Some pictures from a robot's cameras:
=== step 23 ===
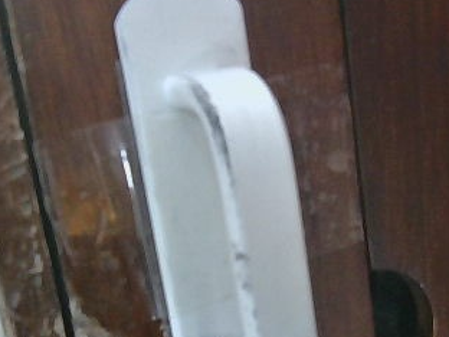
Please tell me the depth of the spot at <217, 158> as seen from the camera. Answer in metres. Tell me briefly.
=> The spot at <217, 158> sits about 0.130 m away.
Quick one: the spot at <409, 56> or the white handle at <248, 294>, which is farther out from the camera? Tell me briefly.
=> The spot at <409, 56>.
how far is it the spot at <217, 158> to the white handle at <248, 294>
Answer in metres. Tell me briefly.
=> 0.027 m or so.
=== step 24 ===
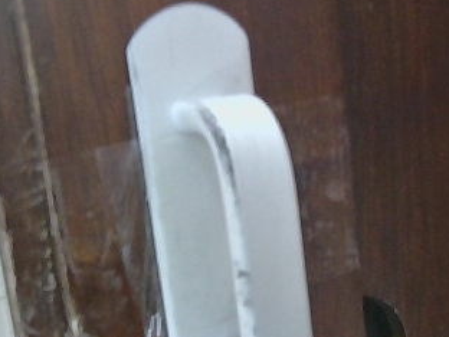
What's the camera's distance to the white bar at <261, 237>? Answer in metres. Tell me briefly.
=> That's 0.136 m.
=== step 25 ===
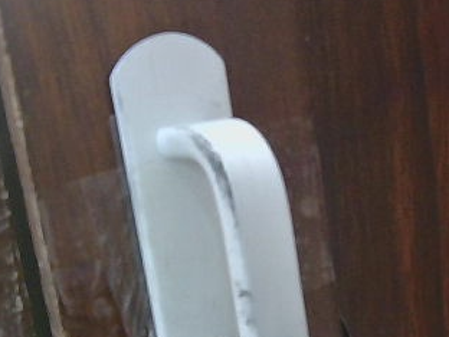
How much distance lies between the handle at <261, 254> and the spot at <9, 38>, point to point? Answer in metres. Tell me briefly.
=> It comes to 0.091 m.
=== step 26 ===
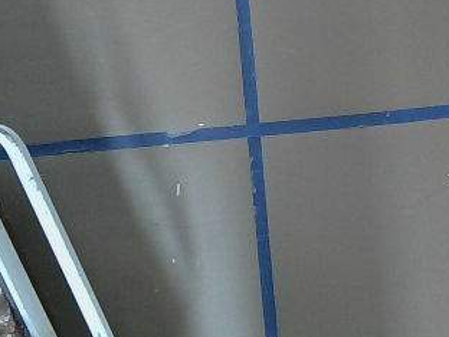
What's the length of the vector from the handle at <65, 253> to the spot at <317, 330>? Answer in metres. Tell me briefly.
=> Around 0.231 m, point to point.
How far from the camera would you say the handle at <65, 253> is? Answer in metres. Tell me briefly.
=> 0.353 m.
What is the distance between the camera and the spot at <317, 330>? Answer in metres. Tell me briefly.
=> It's about 0.506 m away.
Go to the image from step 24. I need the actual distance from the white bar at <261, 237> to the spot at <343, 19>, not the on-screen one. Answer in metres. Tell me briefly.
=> It's about 0.085 m.
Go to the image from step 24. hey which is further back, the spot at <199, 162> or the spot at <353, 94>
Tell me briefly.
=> The spot at <353, 94> is the farther one.
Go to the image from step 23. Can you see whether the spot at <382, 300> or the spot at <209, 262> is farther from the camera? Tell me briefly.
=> The farther one is the spot at <382, 300>.
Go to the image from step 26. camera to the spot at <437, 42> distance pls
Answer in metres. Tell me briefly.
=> It's about 0.486 m away.
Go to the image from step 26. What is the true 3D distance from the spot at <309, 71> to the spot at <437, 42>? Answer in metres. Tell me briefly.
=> 0.093 m
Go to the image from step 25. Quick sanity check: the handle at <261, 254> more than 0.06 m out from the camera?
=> Yes.
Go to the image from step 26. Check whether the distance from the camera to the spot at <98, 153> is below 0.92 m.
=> Yes.
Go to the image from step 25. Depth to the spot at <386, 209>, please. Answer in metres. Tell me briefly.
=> Depth: 0.232 m.
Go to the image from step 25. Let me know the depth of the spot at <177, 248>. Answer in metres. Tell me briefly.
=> 0.162 m or so.
